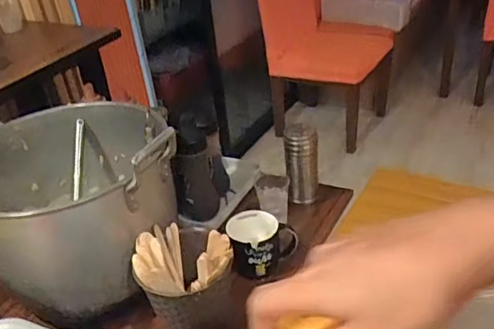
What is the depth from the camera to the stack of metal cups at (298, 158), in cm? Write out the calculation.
Opposite edges: (300, 122), (301, 204)
Real span across the line of sight ≈ 15.9 cm
Apparent span = sqrt((301 - 300)^2 + (204 - 122)^2) = 82 px
Focal length ≈ 520 px
Depth = focal length * real span / apparent span = 520 * 15.9 / 82 = 100.8 cm
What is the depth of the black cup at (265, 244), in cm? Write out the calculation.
Opposite edges: (228, 237), (298, 237)
Real span across the line of sight ≈ 11.7 cm
Apparent span = 298 - 228 = 70 px
Depth = focal length * real span / apparent span = 520 * 11.7 / 70 = 86.9 cm
